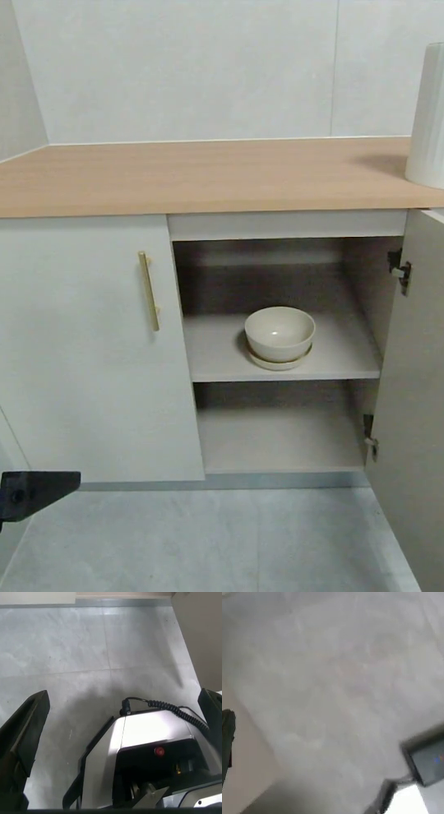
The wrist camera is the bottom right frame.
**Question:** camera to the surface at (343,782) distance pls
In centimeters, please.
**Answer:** The camera is 78.1 cm from the surface at (343,782).

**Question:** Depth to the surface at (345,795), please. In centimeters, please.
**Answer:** That's 78.2 cm.

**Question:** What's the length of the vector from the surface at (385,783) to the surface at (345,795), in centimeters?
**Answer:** It's about 10.3 cm.

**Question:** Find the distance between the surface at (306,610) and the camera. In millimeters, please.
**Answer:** Depth: 820 mm.

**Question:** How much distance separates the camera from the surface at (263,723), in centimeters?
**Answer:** Maybe 76.7 cm.

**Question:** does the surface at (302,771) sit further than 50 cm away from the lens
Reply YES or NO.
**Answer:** YES

